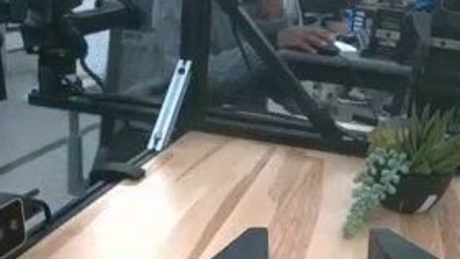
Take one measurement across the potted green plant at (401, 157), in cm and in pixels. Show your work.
Real span ≈ 10.0 cm
Edge pixels: (390, 126), (419, 210)
Span in pixels = √((419 - 390)² + (210 - 126)²) = 89 px
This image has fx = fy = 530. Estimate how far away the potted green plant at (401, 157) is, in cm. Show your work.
Distance = focal length · real span / span in pixels = 530 · 10.0 / 89 = 59.6 cm
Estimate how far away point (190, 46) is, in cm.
79.0
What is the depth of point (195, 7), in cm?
77.1
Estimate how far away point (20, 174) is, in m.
2.73
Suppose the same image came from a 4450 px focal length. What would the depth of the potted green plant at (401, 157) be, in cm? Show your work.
Distance = focal length · real span / span in pixels = 4450 · 10.0 / 89 = 500.0 cm
